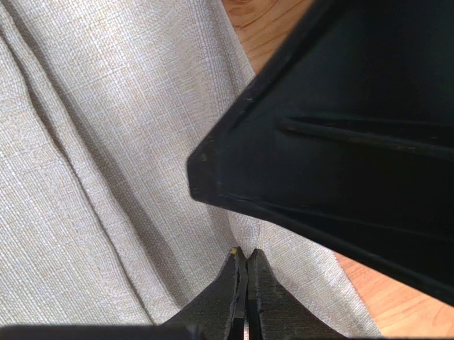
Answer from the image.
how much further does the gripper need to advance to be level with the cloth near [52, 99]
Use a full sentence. In the pointing direction, the distance still to close between the jaws and the cloth near [52, 99] is 3.1 centimetres.
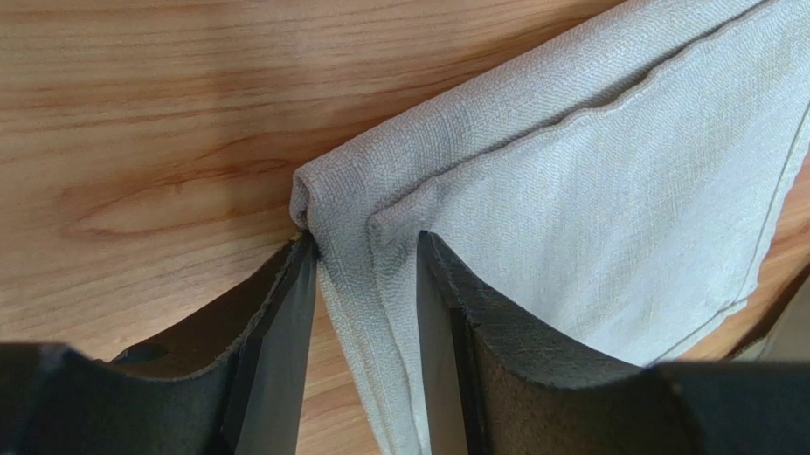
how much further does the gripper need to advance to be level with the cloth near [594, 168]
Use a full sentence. In the pointing direction, the distance still to close between the jaws and the cloth near [594, 168] is 4.3 centimetres.
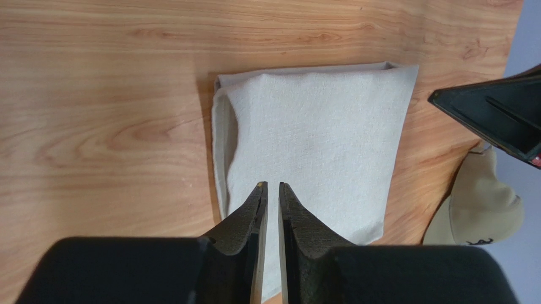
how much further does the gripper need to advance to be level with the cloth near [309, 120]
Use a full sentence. In the pointing direction, the distance still to close between the jaws and the cloth near [309, 120] is 12.3 centimetres.
